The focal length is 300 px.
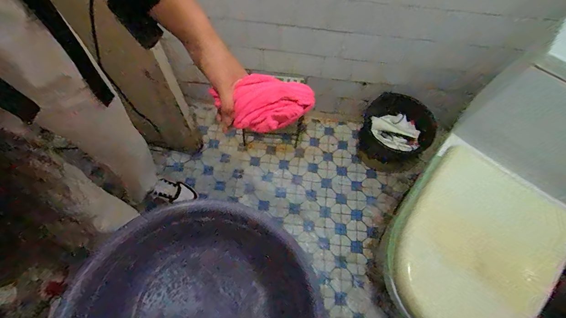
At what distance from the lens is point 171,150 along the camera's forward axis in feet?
3.96

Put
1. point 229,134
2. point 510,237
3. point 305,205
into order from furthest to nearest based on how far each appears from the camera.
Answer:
point 229,134
point 305,205
point 510,237

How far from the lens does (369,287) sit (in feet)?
3.32

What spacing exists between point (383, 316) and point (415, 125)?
2.186 ft

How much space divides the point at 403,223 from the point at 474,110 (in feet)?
1.46

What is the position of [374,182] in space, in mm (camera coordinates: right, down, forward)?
(359, 94, 1162)

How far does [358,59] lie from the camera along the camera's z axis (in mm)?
1020

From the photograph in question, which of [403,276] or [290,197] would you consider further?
[290,197]

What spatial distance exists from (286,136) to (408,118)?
1.583 feet

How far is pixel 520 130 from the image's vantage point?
2.546ft

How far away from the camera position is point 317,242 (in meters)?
1.09

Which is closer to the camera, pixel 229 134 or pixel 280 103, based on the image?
pixel 280 103

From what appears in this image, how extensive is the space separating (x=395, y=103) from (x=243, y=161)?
2.073 ft

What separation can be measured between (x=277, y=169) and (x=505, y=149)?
759 millimetres

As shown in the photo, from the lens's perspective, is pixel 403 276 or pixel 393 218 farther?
pixel 393 218

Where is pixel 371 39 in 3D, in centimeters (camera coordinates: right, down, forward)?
(28.8, -38.8, 96.3)

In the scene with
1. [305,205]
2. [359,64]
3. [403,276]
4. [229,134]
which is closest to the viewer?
[403,276]

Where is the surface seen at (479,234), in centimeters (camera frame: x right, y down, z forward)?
(57.4, 22.3, 86.9)

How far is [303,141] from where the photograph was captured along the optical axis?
1.26 m

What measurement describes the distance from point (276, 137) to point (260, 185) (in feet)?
0.71

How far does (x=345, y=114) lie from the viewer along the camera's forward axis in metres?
1.25

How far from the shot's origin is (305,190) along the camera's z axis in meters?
1.18

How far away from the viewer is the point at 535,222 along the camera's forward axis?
743 millimetres
